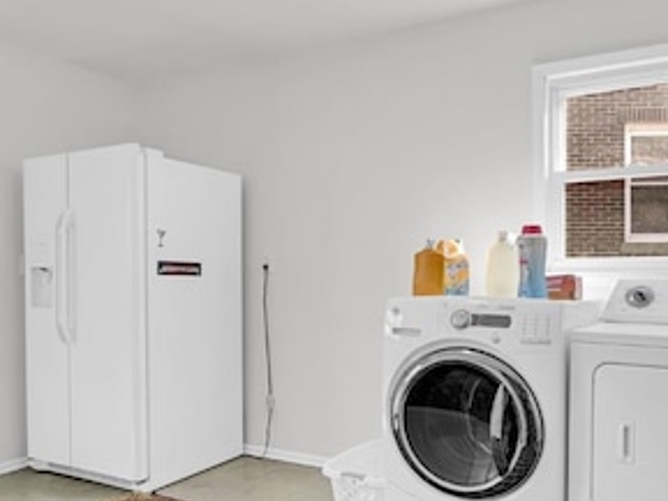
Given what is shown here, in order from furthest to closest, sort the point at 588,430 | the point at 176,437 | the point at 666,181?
the point at 176,437 → the point at 666,181 → the point at 588,430

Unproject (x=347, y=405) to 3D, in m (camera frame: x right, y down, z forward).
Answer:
(0.08, 0.84, 3.42)

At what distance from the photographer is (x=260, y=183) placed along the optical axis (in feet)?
12.5

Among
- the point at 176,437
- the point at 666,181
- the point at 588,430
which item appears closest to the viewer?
the point at 588,430

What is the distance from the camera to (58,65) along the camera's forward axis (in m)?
3.92

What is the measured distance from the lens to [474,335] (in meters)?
2.13

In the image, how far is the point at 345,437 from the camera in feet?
11.2

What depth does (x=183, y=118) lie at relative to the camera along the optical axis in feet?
13.6

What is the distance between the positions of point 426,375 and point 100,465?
184 centimetres

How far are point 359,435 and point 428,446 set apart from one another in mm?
1190

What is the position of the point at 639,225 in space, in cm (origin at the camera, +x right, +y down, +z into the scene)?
(136, -11, 282)

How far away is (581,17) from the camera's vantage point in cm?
292

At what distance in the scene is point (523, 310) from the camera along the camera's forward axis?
206 cm

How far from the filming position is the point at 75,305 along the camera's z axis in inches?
130

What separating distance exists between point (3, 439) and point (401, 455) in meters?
2.38

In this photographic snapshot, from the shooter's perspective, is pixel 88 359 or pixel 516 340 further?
pixel 88 359

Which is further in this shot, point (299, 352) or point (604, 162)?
point (299, 352)

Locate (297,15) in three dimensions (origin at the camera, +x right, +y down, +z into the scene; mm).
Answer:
(-165, -1118, 3237)

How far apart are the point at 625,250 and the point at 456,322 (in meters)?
1.13

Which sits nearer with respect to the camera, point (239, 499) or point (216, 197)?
point (239, 499)

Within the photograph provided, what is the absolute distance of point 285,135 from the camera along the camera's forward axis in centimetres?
374

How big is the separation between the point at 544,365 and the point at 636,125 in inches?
58.7

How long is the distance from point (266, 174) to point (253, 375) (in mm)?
1164
